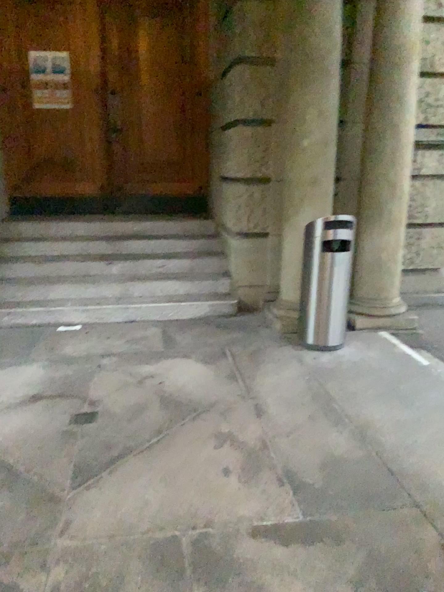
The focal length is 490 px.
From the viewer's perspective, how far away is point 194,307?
468 cm

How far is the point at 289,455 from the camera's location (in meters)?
2.48

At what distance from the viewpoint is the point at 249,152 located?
14.8ft

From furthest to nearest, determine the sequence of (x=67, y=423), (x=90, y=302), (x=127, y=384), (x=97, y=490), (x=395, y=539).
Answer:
(x=90, y=302), (x=127, y=384), (x=67, y=423), (x=97, y=490), (x=395, y=539)

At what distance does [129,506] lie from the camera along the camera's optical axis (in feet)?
6.92

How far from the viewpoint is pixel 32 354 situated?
12.5ft

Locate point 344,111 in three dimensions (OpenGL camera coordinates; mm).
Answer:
(1053, 1521, -4184)

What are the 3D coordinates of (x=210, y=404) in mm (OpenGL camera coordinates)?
(-65, -707, -3014)

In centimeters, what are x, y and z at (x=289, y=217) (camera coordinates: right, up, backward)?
(57, 60, -409)

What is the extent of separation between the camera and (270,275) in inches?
180

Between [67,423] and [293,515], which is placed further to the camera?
[67,423]

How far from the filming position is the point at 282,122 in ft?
13.1

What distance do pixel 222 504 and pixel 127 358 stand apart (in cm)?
181

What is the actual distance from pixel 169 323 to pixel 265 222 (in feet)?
4.24

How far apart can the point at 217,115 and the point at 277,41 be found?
99 centimetres

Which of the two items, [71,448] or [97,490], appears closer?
[97,490]

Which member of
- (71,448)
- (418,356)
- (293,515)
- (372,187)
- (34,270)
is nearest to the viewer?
(293,515)

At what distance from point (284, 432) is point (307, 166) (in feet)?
7.37

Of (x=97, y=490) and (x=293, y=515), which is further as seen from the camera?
(x=97, y=490)

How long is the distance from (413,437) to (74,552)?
1.81 meters

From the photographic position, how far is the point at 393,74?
13.1 ft

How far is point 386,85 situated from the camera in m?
4.02

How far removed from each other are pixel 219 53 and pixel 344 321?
284 centimetres
